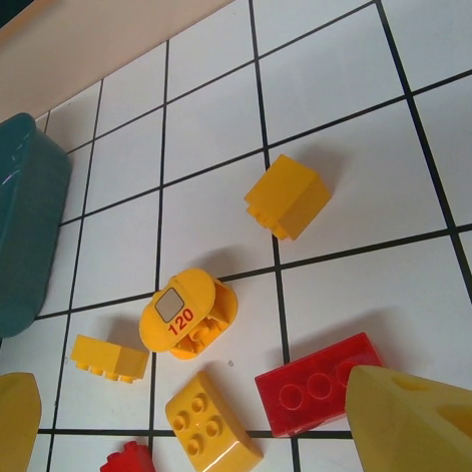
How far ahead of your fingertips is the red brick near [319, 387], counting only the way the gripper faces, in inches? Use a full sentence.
In the gripper's forward direction, the gap from the tips to the red brick near [319, 387] measures 3.1 in.
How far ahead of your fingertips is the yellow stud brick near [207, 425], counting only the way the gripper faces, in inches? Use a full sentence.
In the gripper's forward direction, the gap from the tips to the yellow stud brick near [207, 425] measures 3.5 in.
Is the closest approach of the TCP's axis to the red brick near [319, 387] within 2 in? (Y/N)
N
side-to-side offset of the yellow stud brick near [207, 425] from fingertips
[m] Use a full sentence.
Taken left-right from the claw, the yellow stud brick near [207, 425] is located 0.012 m right.
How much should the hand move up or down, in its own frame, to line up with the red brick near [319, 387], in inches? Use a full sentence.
The up/down move of the end effector in its own frame that lines it up with the red brick near [319, 387] is 3.2 in down.
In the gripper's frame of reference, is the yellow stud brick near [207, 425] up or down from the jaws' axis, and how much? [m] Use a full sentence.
The gripper's vertical error to the yellow stud brick near [207, 425], expressed in its own frame, is 0.121 m down.
